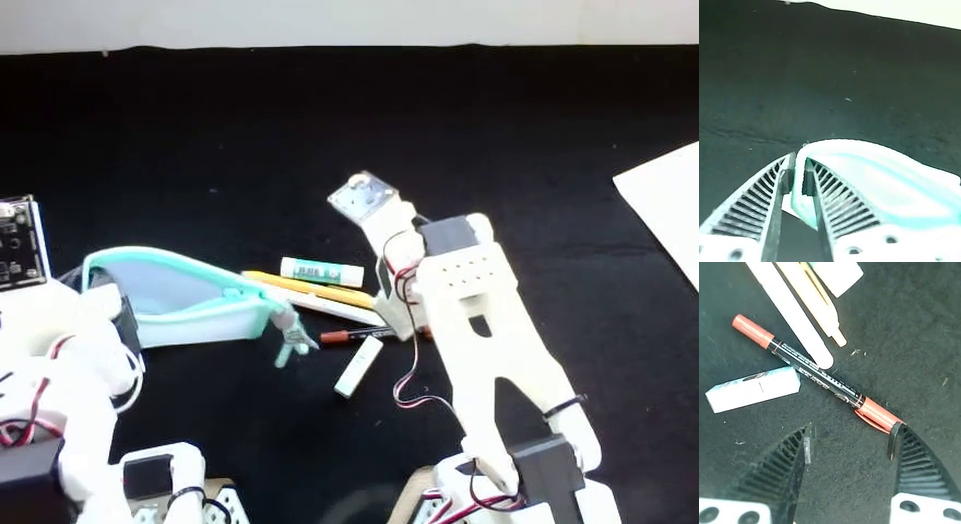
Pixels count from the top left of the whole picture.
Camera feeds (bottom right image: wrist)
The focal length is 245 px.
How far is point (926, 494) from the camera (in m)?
0.08
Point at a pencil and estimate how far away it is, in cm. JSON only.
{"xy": [817, 300], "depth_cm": 16.6}
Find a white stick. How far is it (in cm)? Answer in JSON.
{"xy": [792, 314], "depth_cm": 16.7}
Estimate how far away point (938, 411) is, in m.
0.20
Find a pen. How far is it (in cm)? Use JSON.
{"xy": [817, 374], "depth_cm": 18.1}
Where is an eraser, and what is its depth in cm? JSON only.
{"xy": [754, 389], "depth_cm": 17.1}
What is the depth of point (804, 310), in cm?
17.1
